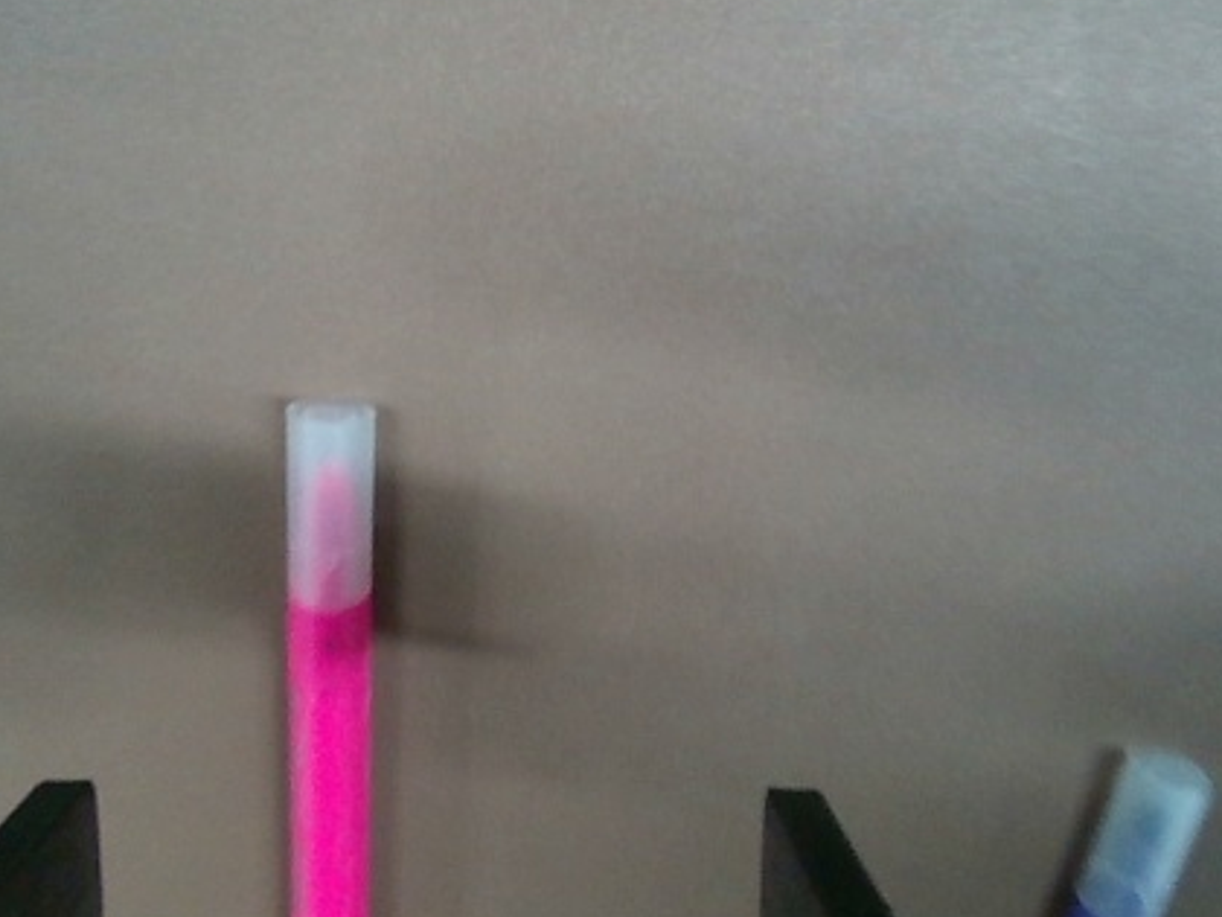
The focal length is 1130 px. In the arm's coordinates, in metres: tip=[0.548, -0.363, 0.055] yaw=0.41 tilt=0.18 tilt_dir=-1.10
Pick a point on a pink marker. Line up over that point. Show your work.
Pink marker: pixel (330, 723)
Going straight down, the gripper lands at: (446, 675)
Gap right in the image ≈ -0.022 m
Gap up in the image ≈ -0.006 m
Image right, in the arm's axes = (cos(yaw), sin(yaw)) = (cos(0.41), sin(0.41)) = (0.917, 0.399)
Image up, in the arm's axes = (-sin(yaw), cos(yaw)) = (-0.399, 0.917)
Move = gap right * image right + gap up * image up = -0.022 * (0.917, 0.399) + (-0.006) * (-0.399, 0.917) = (-0.018, -0.014) m
Goal = tip + move = (0.548, -0.363) + (-0.018, -0.014) = (0.530, -0.377) m
Length of the move = sqrt((-0.018)^2 + (-0.014)^2) = 0.023 m
Lined up before the move (within 0.02 m)? 0.023 >= 0.02, so no
